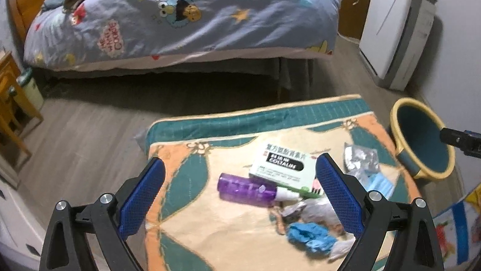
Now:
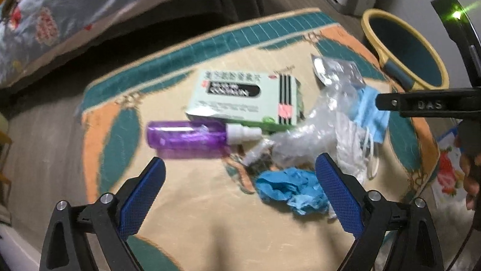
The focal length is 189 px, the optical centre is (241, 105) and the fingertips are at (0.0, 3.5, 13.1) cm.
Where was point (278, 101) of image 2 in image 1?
[314, 176]
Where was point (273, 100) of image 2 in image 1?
[311, 175]
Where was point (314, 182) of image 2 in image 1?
[325, 234]
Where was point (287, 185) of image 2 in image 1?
[308, 233]
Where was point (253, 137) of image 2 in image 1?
[292, 198]
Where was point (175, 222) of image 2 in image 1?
[223, 244]
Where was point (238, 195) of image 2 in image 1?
[273, 234]
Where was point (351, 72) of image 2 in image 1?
[370, 159]
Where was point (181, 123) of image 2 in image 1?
[243, 179]
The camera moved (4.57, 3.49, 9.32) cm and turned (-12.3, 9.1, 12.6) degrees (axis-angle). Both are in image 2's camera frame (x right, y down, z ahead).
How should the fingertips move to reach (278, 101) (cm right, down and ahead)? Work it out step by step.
Same point in image 1: (314, 176)
Lens distortion: too large to triangulate
Estimated depth: about 21.9 cm
Right of the camera = (x - centre x) * depth / focal length = (278 - 241) * 21.9 / 189 = 4.3 cm
Down from the camera = (y - centre y) * depth / focal length = (101 - 105) * 21.9 / 189 = -0.5 cm
From the fingertips = (right, down, depth) - fingertips = (4.3, -0.5, 21.9) - (0.0, 3.5, 13.1) = (4.3, -4.0, 8.8) cm
Between the fingers? no
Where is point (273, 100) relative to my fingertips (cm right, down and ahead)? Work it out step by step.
Same point in image 1: (311, 175)
Lens distortion: too large to triangulate
Estimated depth: about 21.9 cm
Right of the camera = (x - centre x) * depth / focal length = (273 - 241) * 21.9 / 189 = 3.7 cm
Down from the camera = (y - centre y) * depth / focal length = (100 - 105) * 21.9 / 189 = -0.6 cm
From the fingertips = (right, down, depth) - fingertips = (3.7, -0.6, 21.9) - (0.0, 3.5, 13.1) = (3.7, -4.1, 8.8) cm
Between the fingers? no
